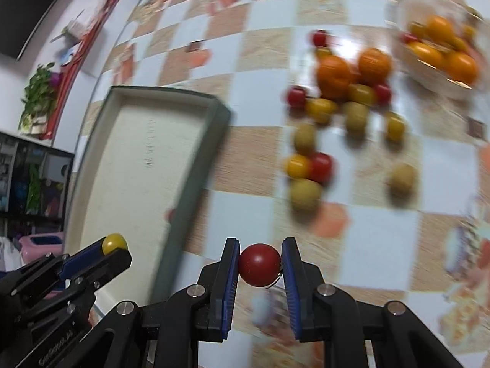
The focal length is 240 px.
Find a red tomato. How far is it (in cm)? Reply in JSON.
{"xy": [259, 264], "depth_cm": 10.3}
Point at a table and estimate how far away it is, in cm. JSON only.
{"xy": [360, 231], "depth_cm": 17.6}
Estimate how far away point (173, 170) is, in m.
0.244
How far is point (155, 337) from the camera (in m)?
0.061
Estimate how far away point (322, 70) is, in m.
0.173
